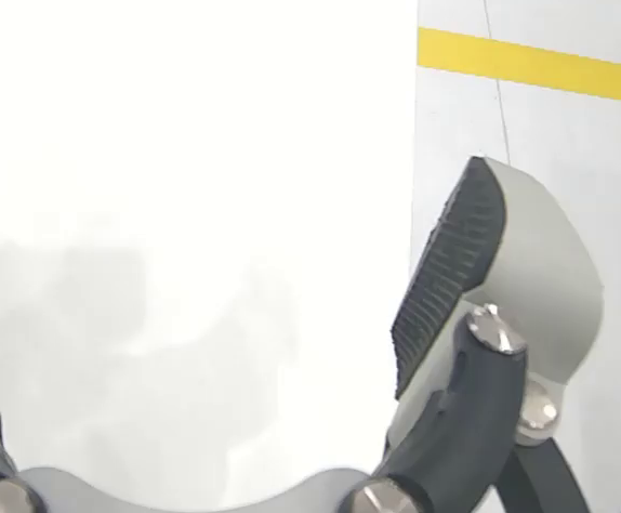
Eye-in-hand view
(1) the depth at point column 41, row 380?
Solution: roughly 0.204 metres
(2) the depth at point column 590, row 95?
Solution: roughly 1.054 metres
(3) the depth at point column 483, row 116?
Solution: roughly 0.958 metres
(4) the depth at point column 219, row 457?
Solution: roughly 0.216 metres
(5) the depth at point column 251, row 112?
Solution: roughly 0.245 metres
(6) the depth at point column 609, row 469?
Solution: roughly 0.857 metres
